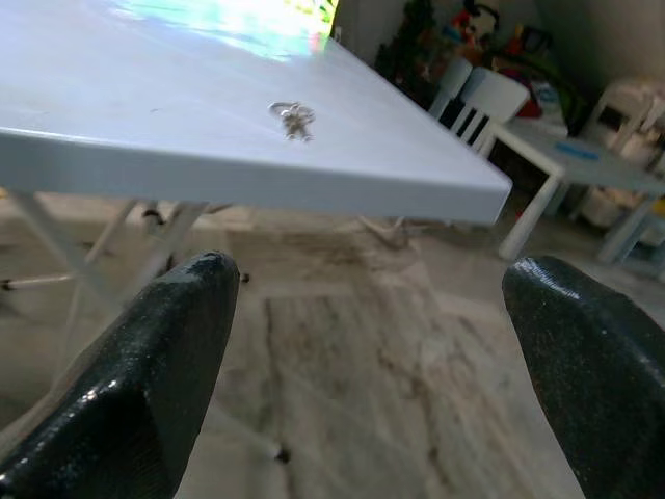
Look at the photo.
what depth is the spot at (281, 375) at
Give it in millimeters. 1036 mm
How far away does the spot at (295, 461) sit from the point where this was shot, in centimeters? 88.5 cm
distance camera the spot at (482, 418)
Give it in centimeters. 111.1 cm
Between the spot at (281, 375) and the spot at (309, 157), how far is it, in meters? 0.779 m
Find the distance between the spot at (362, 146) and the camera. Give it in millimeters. 438 mm
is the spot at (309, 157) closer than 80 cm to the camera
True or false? true
